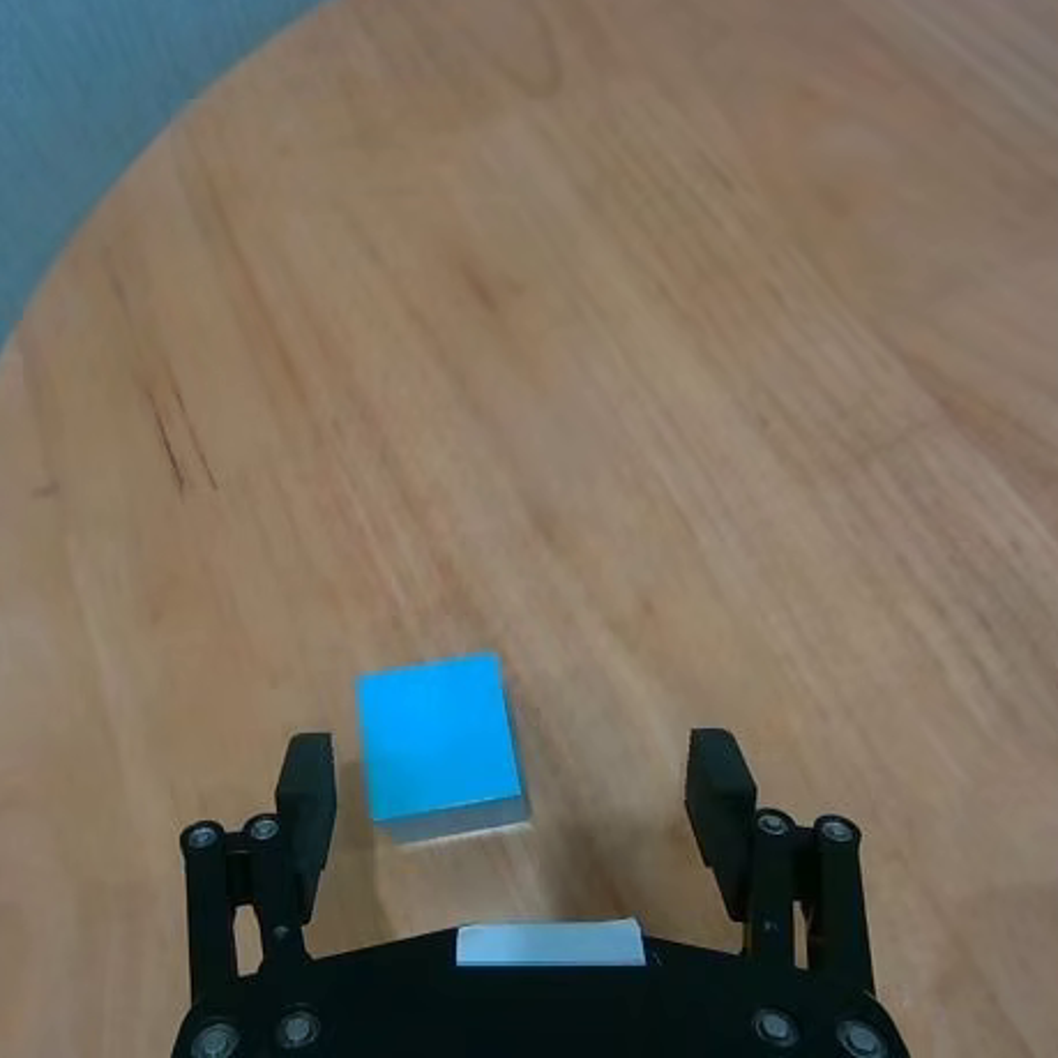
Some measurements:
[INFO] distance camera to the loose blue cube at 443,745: 18 centimetres
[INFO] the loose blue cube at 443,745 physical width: 3 centimetres
